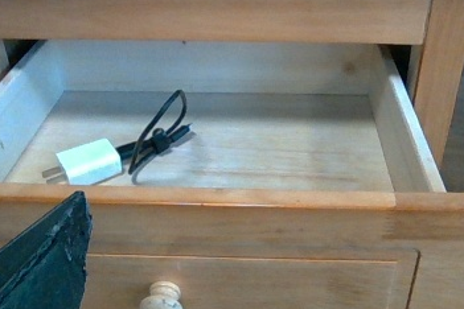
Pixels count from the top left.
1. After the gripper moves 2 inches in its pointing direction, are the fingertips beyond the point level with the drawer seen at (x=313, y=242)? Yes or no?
No.
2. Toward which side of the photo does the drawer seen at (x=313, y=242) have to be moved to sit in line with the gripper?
Left.
